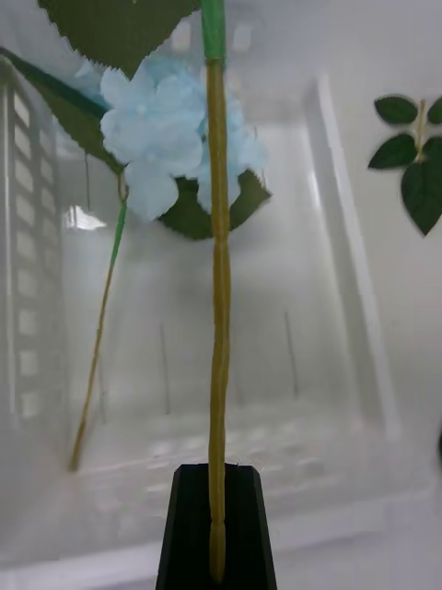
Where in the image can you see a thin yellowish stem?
[219, 304]

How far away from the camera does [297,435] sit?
29.3cm

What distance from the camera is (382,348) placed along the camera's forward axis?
328 millimetres

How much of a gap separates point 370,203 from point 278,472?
26.4 cm

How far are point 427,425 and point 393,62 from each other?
38.1 cm

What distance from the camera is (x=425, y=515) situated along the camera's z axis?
30.4 centimetres

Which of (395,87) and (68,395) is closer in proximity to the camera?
(68,395)

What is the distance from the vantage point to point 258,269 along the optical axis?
0.320 metres

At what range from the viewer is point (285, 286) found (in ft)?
1.052

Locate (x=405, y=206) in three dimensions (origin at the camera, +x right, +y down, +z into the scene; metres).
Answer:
(0.187, -0.089, 0.360)

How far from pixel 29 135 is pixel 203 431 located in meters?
0.261

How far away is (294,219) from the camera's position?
335mm

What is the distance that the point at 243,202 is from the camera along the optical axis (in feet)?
1.036

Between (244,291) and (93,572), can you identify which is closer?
(93,572)

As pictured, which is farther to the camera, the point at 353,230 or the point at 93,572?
the point at 353,230

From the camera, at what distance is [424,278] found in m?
0.347

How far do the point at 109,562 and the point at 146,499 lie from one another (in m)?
0.049

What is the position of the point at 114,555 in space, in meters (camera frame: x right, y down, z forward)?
(-0.049, 0.122, 0.167)
